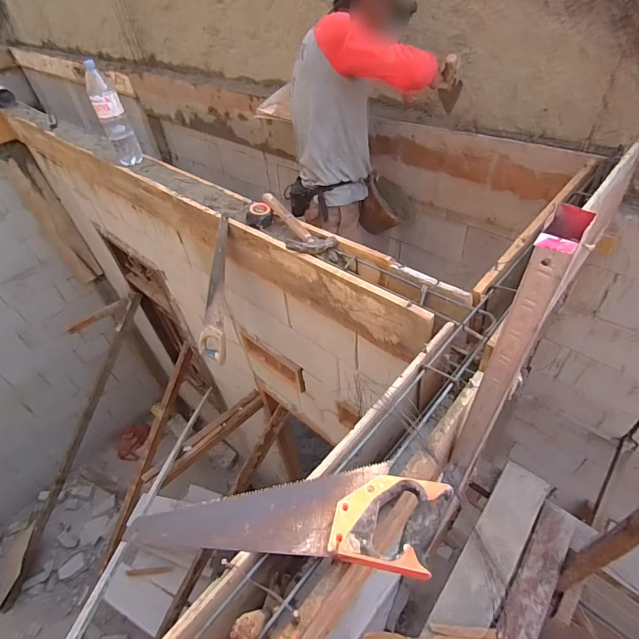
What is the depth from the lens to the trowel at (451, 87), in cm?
131.5
